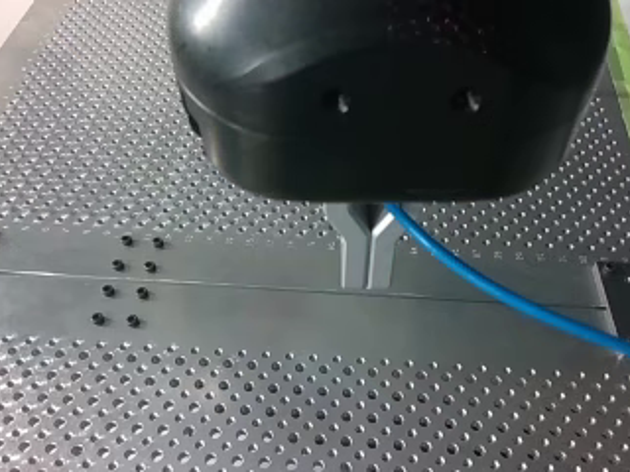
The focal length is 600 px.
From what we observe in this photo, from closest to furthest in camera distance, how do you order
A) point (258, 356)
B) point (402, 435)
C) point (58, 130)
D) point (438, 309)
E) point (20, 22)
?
point (402, 435) < point (258, 356) < point (438, 309) < point (58, 130) < point (20, 22)

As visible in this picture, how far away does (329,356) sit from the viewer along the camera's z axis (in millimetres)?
497

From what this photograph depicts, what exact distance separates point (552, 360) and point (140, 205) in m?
0.415

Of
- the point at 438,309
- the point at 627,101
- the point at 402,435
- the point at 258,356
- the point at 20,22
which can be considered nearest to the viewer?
the point at 402,435

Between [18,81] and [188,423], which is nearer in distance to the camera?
[188,423]

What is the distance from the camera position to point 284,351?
1.644 ft

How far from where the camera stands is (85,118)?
703 mm

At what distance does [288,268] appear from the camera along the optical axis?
0.559 m

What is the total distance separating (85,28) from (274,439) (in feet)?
2.118

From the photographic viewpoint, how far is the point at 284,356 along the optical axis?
1.631ft

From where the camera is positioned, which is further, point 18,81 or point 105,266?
point 18,81

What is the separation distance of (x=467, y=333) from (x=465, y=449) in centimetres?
10.4

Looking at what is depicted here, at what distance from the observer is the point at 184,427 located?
455 millimetres

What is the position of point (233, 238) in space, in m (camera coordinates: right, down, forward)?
(-0.080, 0.003, 0.583)

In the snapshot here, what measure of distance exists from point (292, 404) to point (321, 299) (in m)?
0.103

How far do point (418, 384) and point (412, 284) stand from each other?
0.336 feet

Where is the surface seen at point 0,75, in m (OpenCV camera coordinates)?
(-0.391, -0.200, 0.758)

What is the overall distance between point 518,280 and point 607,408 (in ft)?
0.439

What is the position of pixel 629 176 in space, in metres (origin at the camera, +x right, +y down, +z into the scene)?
(0.337, -0.064, 0.644)

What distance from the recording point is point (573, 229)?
59.3 cm

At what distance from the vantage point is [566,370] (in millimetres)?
490

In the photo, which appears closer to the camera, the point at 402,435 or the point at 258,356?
the point at 402,435

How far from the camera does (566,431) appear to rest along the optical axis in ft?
1.491
